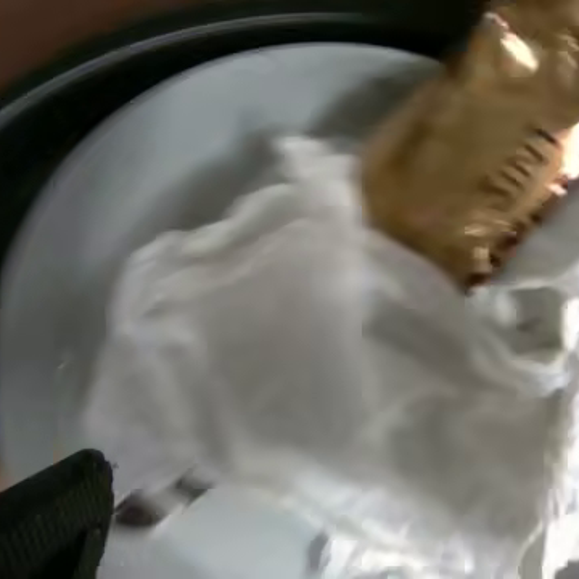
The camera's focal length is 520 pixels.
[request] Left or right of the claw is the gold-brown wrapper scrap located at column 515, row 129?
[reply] right
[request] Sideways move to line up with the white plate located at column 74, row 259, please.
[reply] 8.9 cm to the left
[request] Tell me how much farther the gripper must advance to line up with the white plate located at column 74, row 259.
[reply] approximately 7.9 cm
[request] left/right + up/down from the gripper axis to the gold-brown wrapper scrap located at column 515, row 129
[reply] 3.5 cm to the right, 5.5 cm up
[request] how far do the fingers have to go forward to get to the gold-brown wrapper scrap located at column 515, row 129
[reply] approximately 4.9 cm
